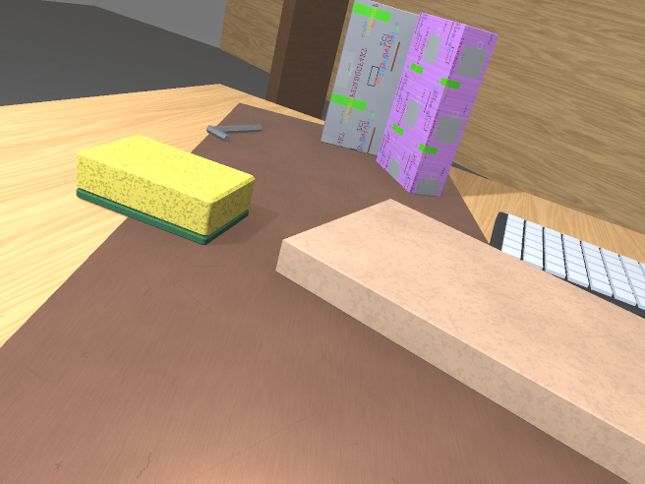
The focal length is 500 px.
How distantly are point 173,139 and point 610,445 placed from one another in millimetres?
448

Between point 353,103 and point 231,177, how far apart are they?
294 mm

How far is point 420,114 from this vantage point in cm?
52.8

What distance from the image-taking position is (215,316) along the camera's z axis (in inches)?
10.88

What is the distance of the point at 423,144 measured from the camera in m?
0.519

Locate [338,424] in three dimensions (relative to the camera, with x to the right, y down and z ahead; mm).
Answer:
(8, 82, 227)

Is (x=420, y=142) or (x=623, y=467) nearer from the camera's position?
(x=623, y=467)

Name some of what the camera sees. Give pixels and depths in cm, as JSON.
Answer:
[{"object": "box", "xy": [434, 102], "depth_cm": 50.5}, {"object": "hex key", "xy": [231, 130], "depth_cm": 57.0}, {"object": "sponge", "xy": [164, 187], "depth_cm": 33.2}]

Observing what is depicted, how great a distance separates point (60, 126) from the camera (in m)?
0.470

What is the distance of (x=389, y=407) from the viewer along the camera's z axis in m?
0.244

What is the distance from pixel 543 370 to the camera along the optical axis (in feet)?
0.844

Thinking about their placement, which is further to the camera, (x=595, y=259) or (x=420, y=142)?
(x=420, y=142)

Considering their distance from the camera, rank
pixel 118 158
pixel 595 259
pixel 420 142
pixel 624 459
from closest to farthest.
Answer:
pixel 624 459, pixel 118 158, pixel 595 259, pixel 420 142

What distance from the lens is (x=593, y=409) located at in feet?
0.779

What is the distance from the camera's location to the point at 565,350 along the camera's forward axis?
0.280m

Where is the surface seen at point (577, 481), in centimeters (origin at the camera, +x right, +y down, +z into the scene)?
(11.9, 11.2, 22.7)

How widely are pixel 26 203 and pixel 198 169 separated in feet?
0.357

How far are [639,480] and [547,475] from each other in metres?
0.047
